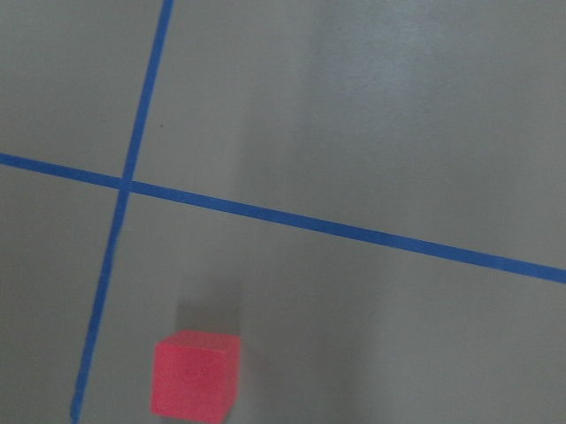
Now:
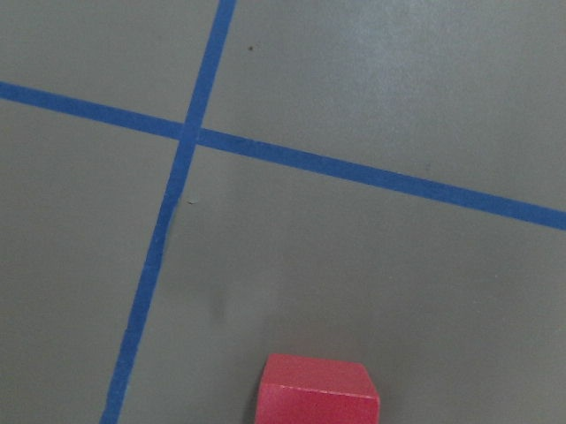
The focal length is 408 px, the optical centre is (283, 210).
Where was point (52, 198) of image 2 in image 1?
[42, 232]
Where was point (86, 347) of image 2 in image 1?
[67, 328]
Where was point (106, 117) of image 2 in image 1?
[73, 177]
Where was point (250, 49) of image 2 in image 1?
[161, 125]
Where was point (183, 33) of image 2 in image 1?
[119, 117]
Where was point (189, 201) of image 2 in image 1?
[127, 230]
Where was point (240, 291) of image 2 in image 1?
[161, 287]
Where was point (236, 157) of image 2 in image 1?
[155, 199]
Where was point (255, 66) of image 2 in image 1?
[165, 137]
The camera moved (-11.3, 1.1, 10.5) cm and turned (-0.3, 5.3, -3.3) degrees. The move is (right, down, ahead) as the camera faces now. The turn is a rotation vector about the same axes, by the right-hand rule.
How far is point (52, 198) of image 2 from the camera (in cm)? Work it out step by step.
Same point in image 1: (42, 232)
Lens distortion: small
Without the rotation = (42, 232) rotated by (0.3, -5.3, 3.3) degrees = (-13, 215)
Disparity in x = -13 - 52 = -65 px
Pixels from centre = -13 - 283 = -296 px
Depth = (focal length × move right - pixels from centre × move ahead) / disparity = (408 × (-11.3) - (-296) × 10.5) / (-65) = (-4610.4 - (-3108)) / (-65) = -1502.4 / (-65) = 23.1 cm
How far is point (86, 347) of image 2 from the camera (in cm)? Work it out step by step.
Same point in image 1: (67, 328)
Lens distortion: small
Without the rotation = (67, 328) rotated by (0.3, -5.3, 3.3) degrees = (10, 318)
Disparity in x = 10 - 86 = -76 px
Pixels from centre = 10 - 283 = -273 px
Depth = (focal length × move right - pixels from centre × move ahead) / disparity = (408 × (-11.3) - (-273) × 10.5) / (-76) = (-4610.4 - (-2866.5)) / (-76) = -1743.9 / (-76) = 22.9 cm
